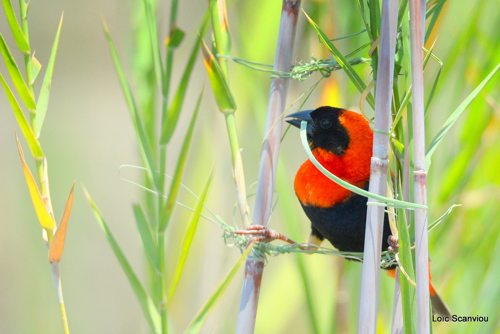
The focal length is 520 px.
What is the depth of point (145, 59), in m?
0.254
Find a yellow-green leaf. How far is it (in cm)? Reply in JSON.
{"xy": [189, 237], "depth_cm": 23.7}
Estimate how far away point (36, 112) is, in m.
0.239
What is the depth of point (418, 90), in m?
0.204
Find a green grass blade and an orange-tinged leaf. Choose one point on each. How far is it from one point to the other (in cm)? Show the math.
Green grass blade: at (134, 113), depth ≈ 23.4 cm
Orange-tinged leaf: at (35, 193), depth ≈ 23.2 cm
Offset across the image ≈ 5.7 cm
Depth offset = 23.4 - 23.2 = 0.2 cm
Straight-line distance = √(offset across the image² + depth offset²) = √(5.7² + 0.2²) = 5.7 cm
